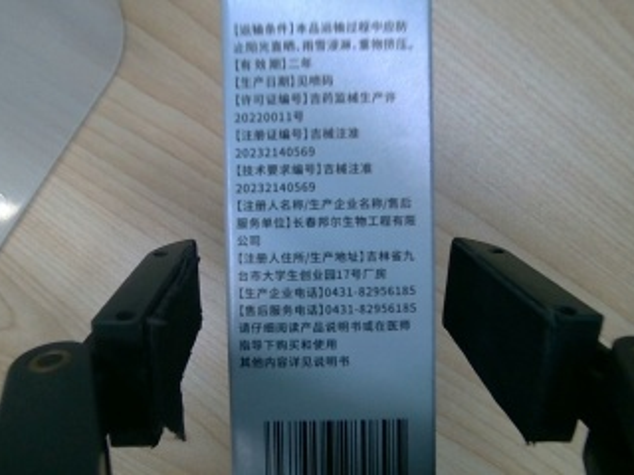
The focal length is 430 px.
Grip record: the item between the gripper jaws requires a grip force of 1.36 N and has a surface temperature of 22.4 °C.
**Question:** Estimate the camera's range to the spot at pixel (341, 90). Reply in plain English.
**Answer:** Maybe 2.8 in.

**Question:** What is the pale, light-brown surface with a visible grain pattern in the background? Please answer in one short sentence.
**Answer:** It is a surface with a wood-grain appearance.

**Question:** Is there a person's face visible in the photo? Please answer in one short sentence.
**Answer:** No, there is no person's face visible in the photo.

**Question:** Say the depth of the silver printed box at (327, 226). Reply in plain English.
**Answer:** Estimated at 2.8 in.

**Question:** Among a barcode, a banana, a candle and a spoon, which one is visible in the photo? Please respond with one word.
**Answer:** Barcode

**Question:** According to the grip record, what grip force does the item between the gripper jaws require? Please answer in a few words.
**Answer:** 1.36 N

